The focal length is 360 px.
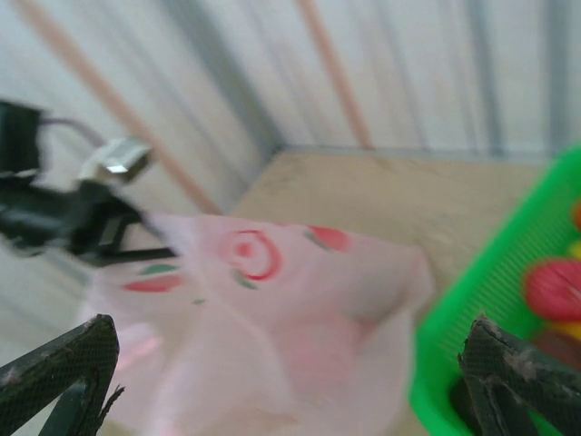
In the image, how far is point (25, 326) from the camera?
68.2 cm

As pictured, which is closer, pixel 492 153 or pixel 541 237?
pixel 541 237

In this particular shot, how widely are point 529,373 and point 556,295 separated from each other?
0.34 meters

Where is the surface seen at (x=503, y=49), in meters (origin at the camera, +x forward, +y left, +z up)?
(0.476, -0.289, 0.223)

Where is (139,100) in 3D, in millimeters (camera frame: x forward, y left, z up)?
(751, 315, 244)

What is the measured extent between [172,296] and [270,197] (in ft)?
1.70

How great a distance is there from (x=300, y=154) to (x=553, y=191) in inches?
22.55

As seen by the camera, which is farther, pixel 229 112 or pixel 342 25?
pixel 229 112

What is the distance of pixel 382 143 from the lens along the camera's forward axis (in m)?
0.75

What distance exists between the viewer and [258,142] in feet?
3.19

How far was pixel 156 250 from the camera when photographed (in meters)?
0.35

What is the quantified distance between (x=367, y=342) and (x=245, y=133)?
2.328 ft

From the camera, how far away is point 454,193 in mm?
563

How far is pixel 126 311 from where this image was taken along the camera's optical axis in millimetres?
303

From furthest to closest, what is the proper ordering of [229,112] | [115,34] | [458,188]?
[229,112] > [115,34] > [458,188]

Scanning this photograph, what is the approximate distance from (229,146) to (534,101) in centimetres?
64.9

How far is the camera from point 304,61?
708 millimetres

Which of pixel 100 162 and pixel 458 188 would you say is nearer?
pixel 100 162

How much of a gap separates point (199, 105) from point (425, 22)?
527 mm

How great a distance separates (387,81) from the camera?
62.6 cm

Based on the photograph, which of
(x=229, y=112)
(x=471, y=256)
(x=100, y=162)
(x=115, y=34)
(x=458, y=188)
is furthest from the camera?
(x=229, y=112)

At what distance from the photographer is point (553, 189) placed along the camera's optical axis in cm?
38.3

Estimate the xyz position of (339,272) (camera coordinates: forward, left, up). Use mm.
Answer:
(378, -54, -59)
